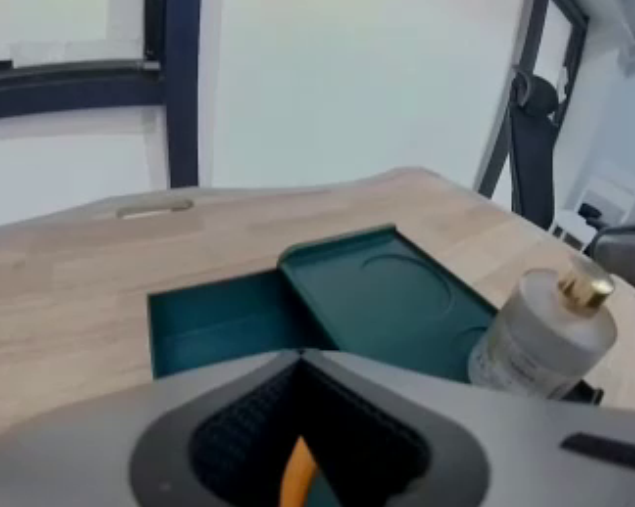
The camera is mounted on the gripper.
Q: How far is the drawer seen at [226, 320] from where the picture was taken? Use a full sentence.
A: The camera sees the drawer seen at [226, 320] at a depth of 25.5 cm.
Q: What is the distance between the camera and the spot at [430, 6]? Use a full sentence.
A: In camera coordinates, the spot at [430, 6] has a depth of 82.7 cm.
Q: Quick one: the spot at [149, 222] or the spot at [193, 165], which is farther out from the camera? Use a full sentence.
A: In terms of distance to the camera, between the spot at [193, 165] and the spot at [149, 222] the larger belongs to the spot at [193, 165].
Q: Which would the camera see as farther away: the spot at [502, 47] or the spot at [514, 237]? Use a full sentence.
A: Depth comparison of the spot at [502, 47] and the spot at [514, 237]: the farther is the spot at [502, 47].
